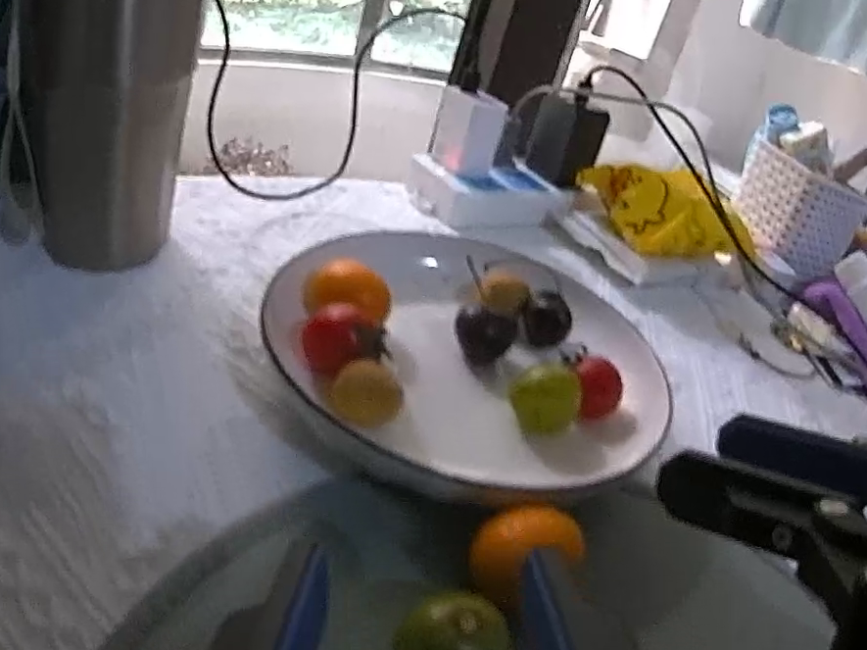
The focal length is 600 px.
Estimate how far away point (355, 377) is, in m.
0.213
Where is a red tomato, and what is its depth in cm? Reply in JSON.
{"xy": [599, 375], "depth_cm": 24.5}
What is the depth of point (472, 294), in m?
0.307
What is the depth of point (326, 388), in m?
0.219
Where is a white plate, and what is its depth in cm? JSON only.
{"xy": [457, 445], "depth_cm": 23.0}
